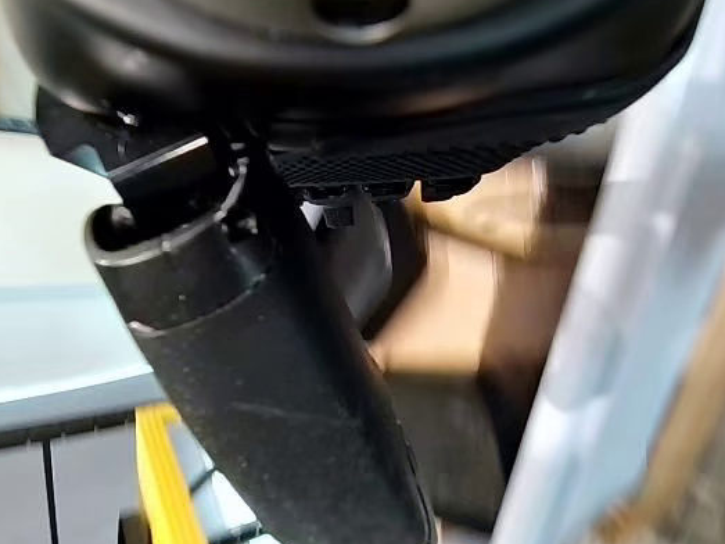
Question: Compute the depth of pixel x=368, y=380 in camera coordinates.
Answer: about 3.0 inches

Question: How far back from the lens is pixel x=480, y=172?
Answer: about 3.3 inches

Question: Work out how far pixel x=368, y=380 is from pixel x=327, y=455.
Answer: about 0.6 inches

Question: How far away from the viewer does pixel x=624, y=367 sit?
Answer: about 12.4 inches

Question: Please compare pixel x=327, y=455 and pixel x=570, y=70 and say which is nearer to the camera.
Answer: pixel x=570, y=70

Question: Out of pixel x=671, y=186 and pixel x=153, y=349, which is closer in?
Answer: pixel x=153, y=349

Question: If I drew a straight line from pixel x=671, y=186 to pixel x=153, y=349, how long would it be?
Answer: about 11.1 inches

